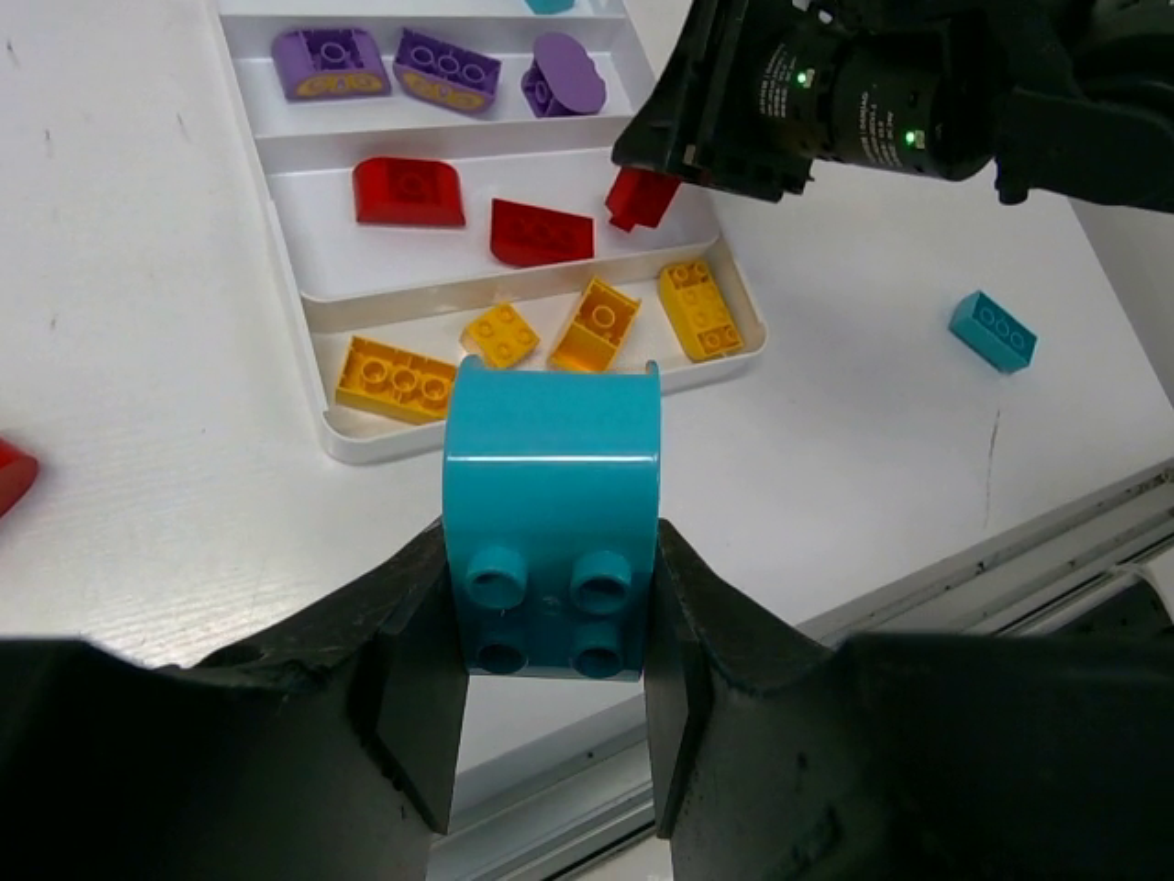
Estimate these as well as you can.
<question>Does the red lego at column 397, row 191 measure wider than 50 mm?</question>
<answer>no</answer>
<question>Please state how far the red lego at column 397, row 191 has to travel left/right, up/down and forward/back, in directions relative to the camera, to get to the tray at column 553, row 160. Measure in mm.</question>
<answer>85 right; 44 up; 68 forward</answer>
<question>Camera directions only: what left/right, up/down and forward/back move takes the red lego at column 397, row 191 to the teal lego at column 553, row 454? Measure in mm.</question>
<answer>102 right; 146 down; 296 back</answer>
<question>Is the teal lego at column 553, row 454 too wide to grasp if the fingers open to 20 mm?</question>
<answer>yes</answer>
